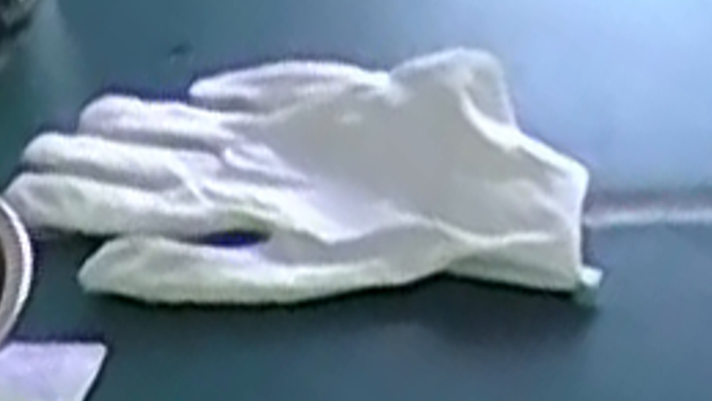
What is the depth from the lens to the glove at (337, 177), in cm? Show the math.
Edges: (6, 188), (584, 166)
Real span across the view ~ 17.0 cm
Span in pixels = sqrt((584 - 6)**2 + (188 - 166)**2) = 578 px
Focal length ~ 1940 px
Distance from the camera = focal length * real span / span in pixels = 1940 * 17.0 / 578 = 57.1 cm
